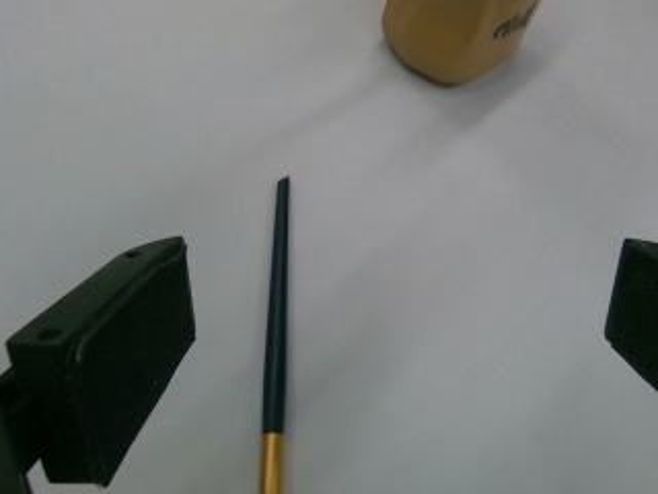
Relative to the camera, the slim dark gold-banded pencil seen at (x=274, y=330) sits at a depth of 166 millimeters.
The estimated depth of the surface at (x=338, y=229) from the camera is 195 millimeters.
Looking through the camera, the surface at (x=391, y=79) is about 240 millimeters away.
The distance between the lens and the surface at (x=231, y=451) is 153 millimeters.
